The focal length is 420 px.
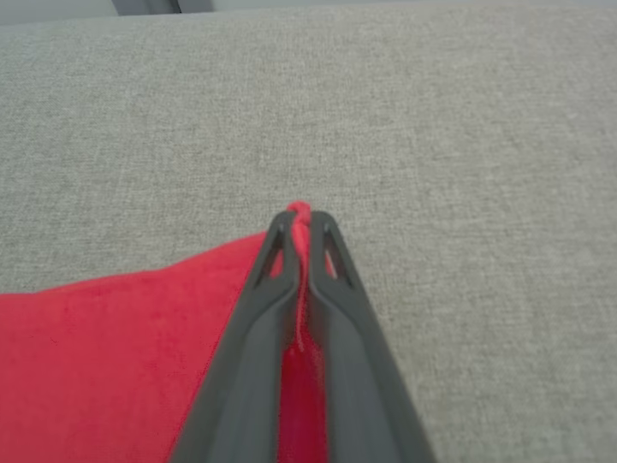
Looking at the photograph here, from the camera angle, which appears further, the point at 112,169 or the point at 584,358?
the point at 112,169

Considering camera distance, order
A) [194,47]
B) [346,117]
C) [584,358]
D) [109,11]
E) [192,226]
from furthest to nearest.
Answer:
1. [109,11]
2. [194,47]
3. [346,117]
4. [192,226]
5. [584,358]

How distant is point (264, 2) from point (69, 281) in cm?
46.3

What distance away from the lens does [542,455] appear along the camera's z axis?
115 millimetres

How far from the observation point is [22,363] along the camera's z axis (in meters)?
0.13

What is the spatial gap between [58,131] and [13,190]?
1.24 inches

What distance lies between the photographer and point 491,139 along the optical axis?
6.40 inches

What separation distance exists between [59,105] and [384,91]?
14.5 centimetres

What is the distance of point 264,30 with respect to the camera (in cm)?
20.7

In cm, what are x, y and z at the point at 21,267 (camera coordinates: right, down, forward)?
(-10.0, 1.2, 14.6)

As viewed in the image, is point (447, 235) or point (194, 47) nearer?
point (447, 235)

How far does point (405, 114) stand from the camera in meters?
0.17

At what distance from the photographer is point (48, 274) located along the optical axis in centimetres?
14.4

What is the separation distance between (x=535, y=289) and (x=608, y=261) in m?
0.03

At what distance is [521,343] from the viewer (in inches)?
5.04

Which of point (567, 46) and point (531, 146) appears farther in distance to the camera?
point (567, 46)

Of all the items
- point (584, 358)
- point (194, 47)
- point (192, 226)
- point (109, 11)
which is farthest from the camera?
point (109, 11)

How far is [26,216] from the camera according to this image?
0.510 feet

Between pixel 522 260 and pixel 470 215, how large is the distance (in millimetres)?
22

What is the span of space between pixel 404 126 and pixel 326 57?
5.5cm

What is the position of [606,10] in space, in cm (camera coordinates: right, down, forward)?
(15.3, -11.3, 20.4)

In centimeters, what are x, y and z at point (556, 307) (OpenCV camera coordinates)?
(7.7, 2.4, 13.2)

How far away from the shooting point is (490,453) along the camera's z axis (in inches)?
4.57
